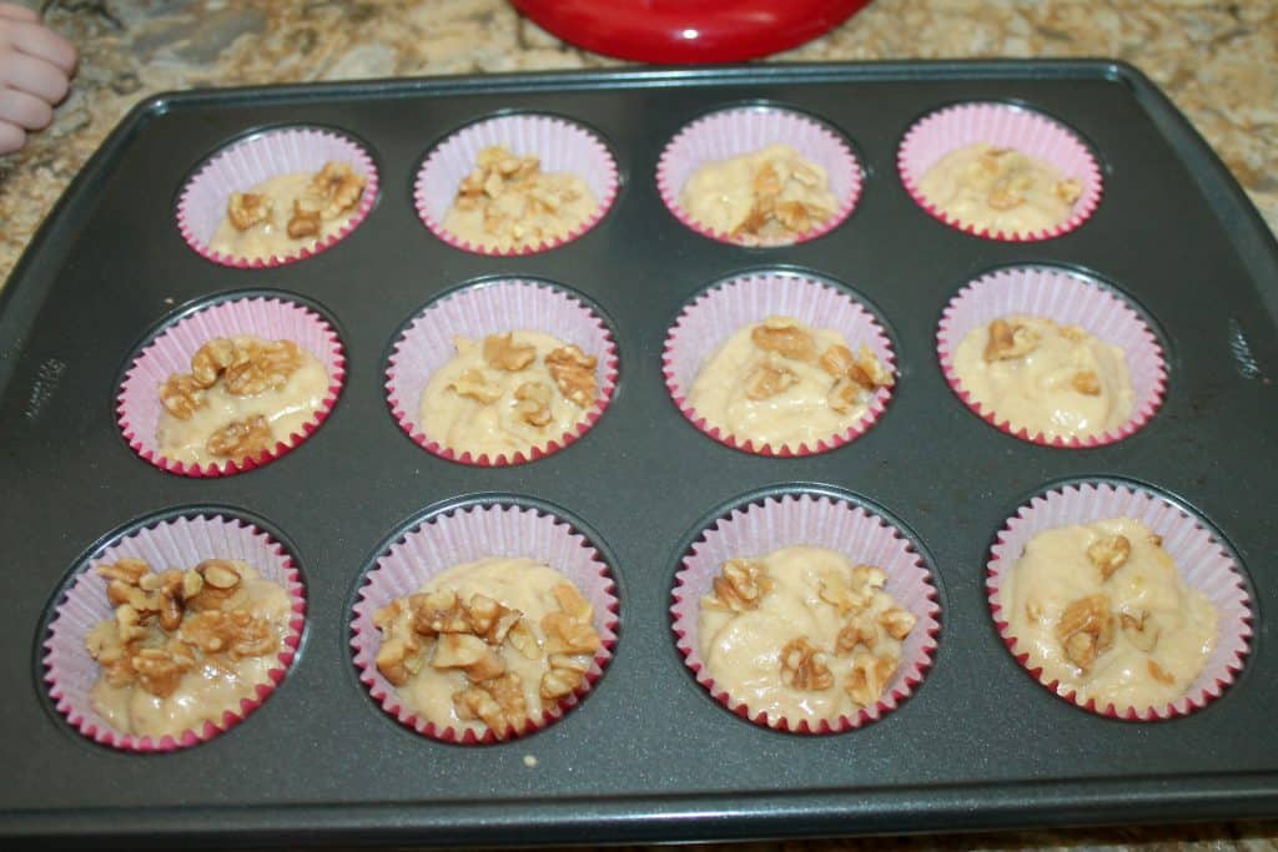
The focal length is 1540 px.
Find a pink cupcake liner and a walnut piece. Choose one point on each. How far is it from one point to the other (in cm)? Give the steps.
Pink cupcake liner: pixel (813, 532), depth: about 43.6 cm
Walnut piece: pixel (1086, 630), depth: about 41.0 cm
Difference across the image: about 7.4 cm
Depth difference = 43.6 - 41.0 = 2.6 cm
Distance = sqrt(difference across the image^2 + depth difference^2) = sqrt(7.4^2 + 2.6^2) = 7.8 cm
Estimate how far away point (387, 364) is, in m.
0.460
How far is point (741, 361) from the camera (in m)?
0.476
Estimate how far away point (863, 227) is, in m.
0.488
